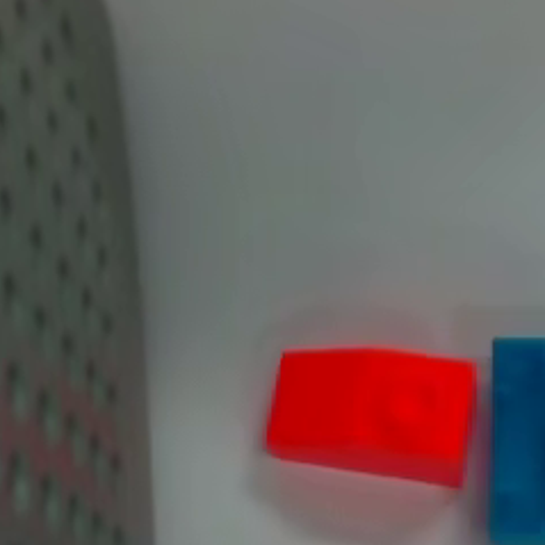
<question>Does the red block @ (372, 411) measure less than 1 centimetre from side to side? Yes or no?</question>
<answer>no</answer>
<question>Work out how long the red block @ (372, 411) is.</question>
<answer>About 3.3 centimetres.</answer>
<question>Guess how far the red block @ (372, 411) is from the lens.</question>
<answer>21.1 centimetres from the camera.</answer>
